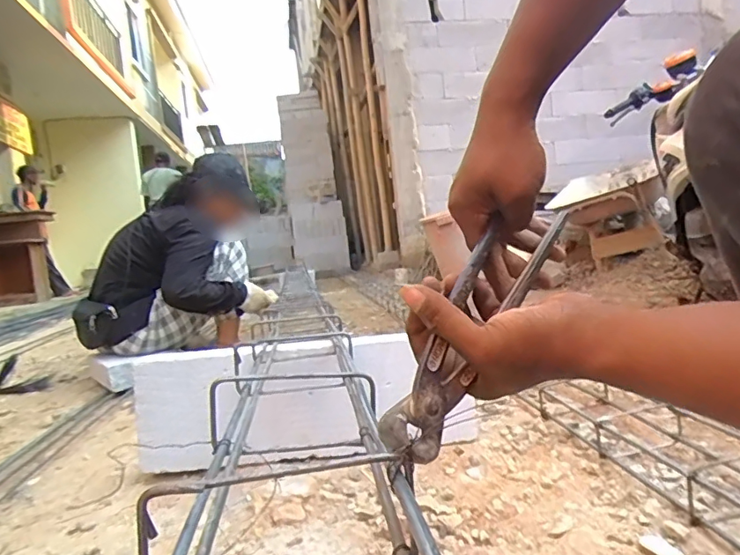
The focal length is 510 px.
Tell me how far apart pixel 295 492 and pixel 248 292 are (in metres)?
0.978

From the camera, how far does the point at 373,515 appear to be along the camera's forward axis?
0.735 metres

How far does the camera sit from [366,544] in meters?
0.671

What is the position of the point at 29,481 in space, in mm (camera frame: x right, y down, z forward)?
(-646, 387, 970)

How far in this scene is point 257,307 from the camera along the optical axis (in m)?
1.766

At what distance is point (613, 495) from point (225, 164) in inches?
66.61

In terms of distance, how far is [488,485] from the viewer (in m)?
0.771

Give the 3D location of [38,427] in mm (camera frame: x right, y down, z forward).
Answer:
(-855, 387, 1319)

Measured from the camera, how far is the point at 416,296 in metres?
0.316

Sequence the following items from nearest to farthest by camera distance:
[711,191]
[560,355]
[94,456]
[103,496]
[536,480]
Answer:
[560,355]
[711,191]
[536,480]
[103,496]
[94,456]

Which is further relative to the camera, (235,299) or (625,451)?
(235,299)

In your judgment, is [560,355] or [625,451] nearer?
[560,355]

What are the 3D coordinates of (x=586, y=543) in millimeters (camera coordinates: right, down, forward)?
(260, 320, 616)

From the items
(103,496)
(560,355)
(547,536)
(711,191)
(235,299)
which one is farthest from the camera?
(235,299)

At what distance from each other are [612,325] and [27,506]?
1007mm

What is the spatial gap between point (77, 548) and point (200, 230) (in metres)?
1.359

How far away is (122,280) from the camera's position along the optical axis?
177.3cm

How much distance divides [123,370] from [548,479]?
132.0 cm

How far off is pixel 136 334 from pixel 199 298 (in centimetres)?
23.5

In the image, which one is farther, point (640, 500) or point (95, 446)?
point (95, 446)

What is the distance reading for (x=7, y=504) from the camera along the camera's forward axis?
34.80 inches

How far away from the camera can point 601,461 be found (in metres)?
0.833

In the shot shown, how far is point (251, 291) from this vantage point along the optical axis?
1733mm
